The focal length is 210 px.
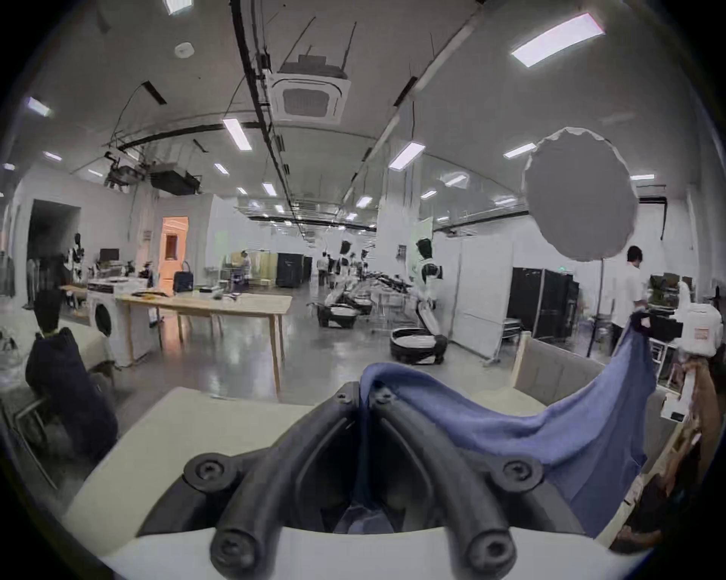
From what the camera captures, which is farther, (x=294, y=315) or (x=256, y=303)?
(x=294, y=315)

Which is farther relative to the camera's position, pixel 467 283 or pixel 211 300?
pixel 467 283

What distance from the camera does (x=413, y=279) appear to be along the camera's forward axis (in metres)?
2.738

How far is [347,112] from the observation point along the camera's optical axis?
4205 mm

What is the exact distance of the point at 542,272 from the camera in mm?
3112

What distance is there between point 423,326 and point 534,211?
6.723ft

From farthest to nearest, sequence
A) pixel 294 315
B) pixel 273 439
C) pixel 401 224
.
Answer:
1. pixel 401 224
2. pixel 294 315
3. pixel 273 439

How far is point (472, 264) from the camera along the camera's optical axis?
118.48 inches

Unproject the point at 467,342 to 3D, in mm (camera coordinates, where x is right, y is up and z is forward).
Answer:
(1617, -804, 3025)

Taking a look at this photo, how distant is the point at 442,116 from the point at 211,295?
579.5cm

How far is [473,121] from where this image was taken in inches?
145.31

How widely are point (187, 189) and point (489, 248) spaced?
778.9 cm

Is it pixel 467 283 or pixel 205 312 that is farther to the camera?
pixel 467 283

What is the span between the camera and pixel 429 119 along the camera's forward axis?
4062 millimetres

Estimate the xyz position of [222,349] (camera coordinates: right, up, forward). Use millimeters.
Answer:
(-1783, -742, 2282)

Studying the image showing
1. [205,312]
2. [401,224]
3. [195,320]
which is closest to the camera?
[205,312]

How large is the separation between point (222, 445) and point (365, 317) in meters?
4.265

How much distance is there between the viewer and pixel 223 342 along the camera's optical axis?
2494 millimetres

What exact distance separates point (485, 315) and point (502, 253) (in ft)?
2.943

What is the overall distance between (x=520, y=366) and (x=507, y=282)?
1.704 m

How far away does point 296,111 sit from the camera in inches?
86.88

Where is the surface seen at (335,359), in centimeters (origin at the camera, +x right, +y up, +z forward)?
(-33.5, -84.7, 252.8)

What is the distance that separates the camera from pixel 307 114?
231.0 cm
